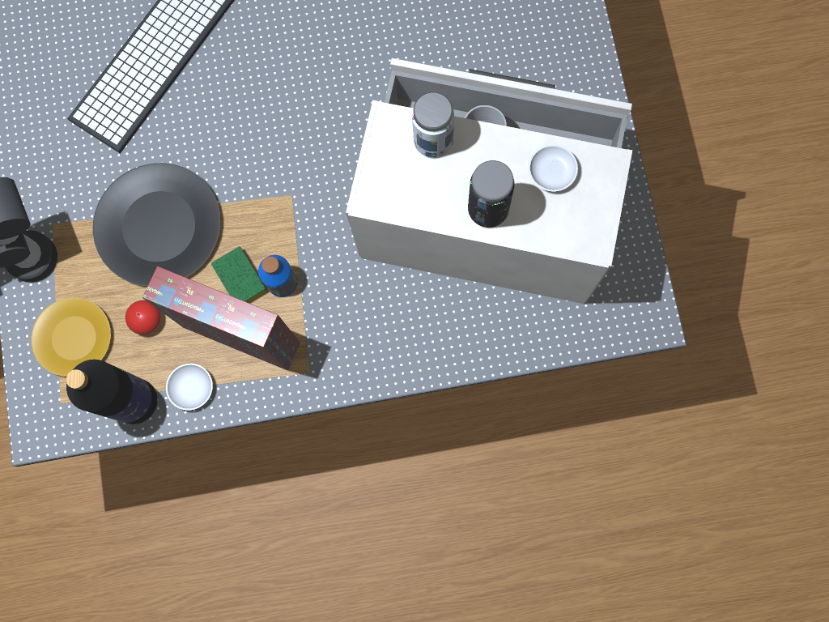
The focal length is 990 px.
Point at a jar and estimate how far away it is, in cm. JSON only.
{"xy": [491, 193], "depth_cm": 149.6}
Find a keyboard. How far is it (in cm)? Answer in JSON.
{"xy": [146, 69], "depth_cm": 199.9}
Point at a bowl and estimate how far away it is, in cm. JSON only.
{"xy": [189, 386], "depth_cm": 187.6}
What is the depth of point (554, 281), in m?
1.78
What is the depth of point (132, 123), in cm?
197.6
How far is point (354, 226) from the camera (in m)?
1.71
